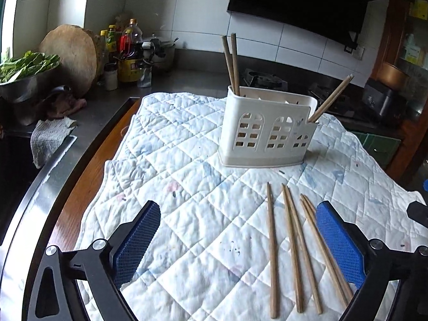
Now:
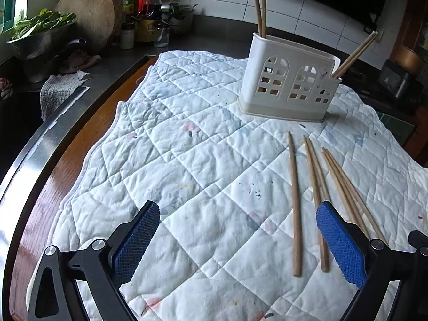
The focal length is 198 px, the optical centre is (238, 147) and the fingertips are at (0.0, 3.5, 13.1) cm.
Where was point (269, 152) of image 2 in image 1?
[248, 207]
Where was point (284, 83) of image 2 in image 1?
[261, 135]
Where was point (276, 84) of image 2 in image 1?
[253, 137]
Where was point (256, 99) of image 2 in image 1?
[234, 153]
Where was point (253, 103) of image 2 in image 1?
[232, 157]
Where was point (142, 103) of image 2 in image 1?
[128, 161]
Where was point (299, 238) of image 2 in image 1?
[276, 286]
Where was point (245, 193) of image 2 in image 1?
[226, 251]
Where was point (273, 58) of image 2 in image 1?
[247, 114]
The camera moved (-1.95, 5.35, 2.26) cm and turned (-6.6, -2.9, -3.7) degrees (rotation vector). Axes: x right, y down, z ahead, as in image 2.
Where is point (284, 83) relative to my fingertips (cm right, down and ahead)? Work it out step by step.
Match in image 1: (261, 135)
Lens distortion: too large to triangulate
Estimated depth ≈ 32.4 cm
Right of the camera ≈ 8.0 cm
Down from the camera ≈ -11.2 cm
From the fingertips = (right, down, depth) - fingertips = (8.0, -11.2, 32.4) - (0.0, 3.5, 13.1) = (8.0, -14.7, 19.3) cm
Between the fingers? no
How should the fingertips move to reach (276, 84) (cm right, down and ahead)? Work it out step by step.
Match in image 1: (253, 137)
Lens distortion: too large to triangulate
Estimated depth ≈ 32.6 cm
Right of the camera ≈ 6.6 cm
Down from the camera ≈ -11.0 cm
From the fingertips = (right, down, depth) - fingertips = (6.6, -11.0, 32.6) - (0.0, 3.5, 13.1) = (6.6, -14.5, 19.5) cm
Between the fingers? no
